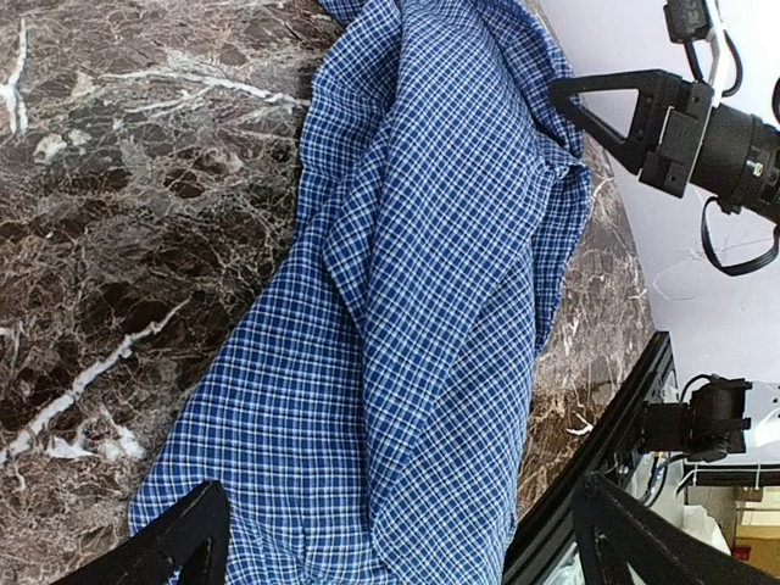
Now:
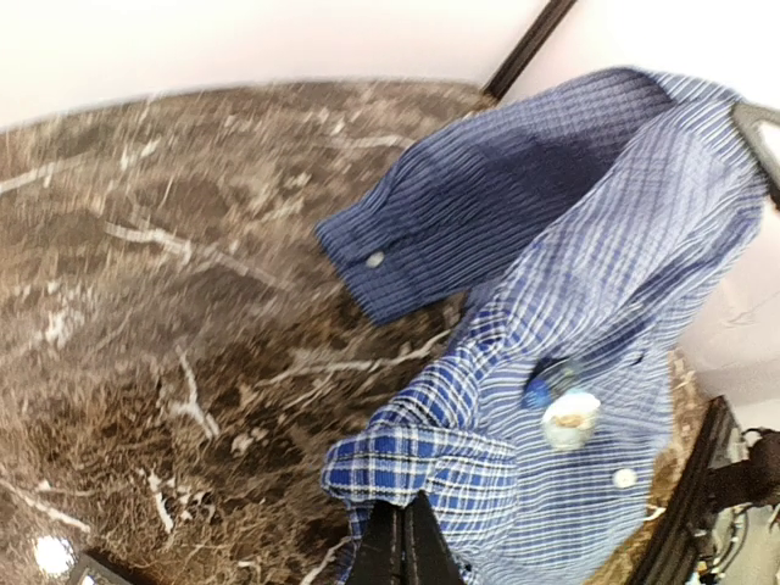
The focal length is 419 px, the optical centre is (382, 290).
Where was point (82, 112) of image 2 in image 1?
out of view
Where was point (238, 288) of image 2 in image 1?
out of view
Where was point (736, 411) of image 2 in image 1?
[676, 353]
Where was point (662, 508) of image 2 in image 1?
[591, 426]
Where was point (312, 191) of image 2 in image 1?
out of view
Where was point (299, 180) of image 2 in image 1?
out of view
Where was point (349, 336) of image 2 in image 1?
[250, 55]
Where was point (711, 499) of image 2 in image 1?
[640, 435]
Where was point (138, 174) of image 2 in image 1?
out of view
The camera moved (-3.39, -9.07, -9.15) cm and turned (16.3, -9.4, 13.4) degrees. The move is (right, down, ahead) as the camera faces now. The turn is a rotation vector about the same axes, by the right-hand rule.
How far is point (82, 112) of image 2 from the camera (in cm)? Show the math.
Same point in image 1: out of view, so can't triangulate
Depth by eye ≈ 32.7 cm
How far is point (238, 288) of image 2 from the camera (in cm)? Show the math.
Same point in image 1: out of view, so can't triangulate
Depth by eye ≈ 31.6 cm
